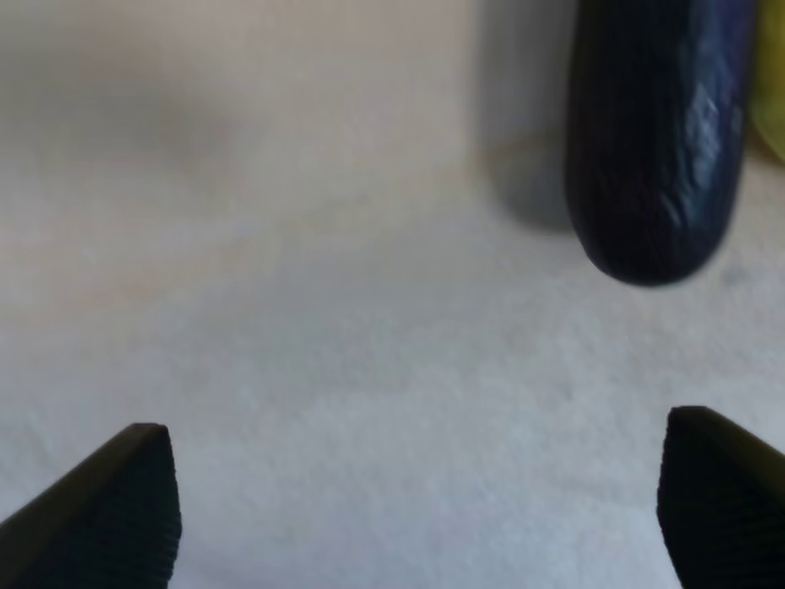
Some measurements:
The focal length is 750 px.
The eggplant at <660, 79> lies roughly 11 centimeters from the fingertips.
